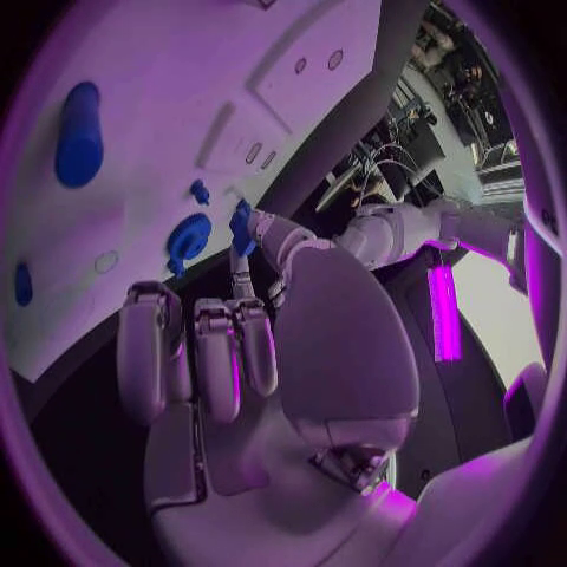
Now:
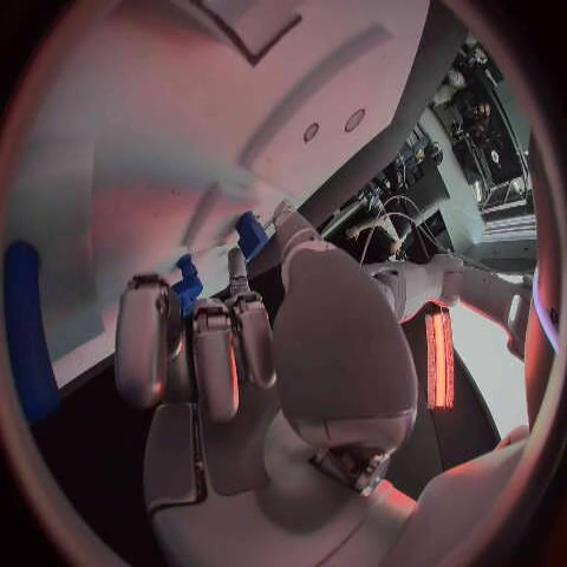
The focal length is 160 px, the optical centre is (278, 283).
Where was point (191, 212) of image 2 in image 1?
[208, 128]
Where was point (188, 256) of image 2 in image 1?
[201, 181]
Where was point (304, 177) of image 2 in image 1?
[298, 113]
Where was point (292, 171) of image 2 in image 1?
[288, 103]
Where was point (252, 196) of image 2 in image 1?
[257, 123]
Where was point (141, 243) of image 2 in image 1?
[164, 150]
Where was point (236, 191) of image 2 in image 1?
[244, 114]
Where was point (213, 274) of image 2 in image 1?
[219, 220]
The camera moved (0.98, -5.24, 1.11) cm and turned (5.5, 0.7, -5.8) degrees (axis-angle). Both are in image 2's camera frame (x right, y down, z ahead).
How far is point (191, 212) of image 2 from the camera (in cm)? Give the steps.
Same point in image 1: (208, 128)
Lens distortion: too large to triangulate
Estimated depth ≈ 8.8 cm
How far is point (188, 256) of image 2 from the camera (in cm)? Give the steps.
Same point in image 1: (201, 181)
Lens distortion: too large to triangulate
Estimated depth ≈ 12.7 cm
